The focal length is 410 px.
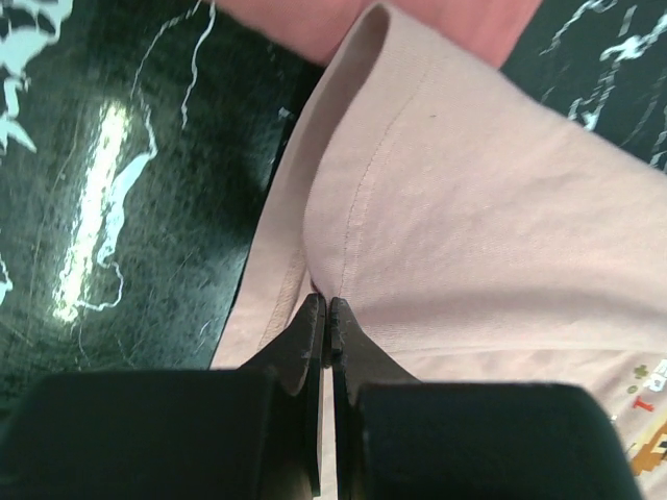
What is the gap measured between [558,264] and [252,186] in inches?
6.57

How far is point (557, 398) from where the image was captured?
0.03 meters

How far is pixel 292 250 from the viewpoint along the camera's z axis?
0.18m

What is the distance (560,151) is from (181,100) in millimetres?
171

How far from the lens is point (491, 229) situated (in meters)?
0.20

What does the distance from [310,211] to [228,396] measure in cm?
12.9

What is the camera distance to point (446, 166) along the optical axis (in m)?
0.18

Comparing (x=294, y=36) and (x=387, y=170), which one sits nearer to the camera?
(x=294, y=36)

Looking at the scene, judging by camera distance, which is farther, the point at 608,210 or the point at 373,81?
the point at 608,210

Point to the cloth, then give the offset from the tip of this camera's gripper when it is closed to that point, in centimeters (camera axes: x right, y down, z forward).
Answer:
(469, 208), offset (6.5, -4.0, 4.1)

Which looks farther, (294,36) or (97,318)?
(97,318)

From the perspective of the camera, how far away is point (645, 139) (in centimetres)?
21.4

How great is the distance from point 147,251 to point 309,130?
0.08 metres

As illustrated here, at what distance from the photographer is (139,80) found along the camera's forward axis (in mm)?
138

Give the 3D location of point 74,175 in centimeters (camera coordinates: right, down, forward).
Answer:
(-9.3, -2.8, 14.3)

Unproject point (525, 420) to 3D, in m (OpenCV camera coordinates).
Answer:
(0.015, 0.013, 0.032)

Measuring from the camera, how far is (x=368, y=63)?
0.15 metres

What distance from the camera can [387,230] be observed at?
17.8 cm
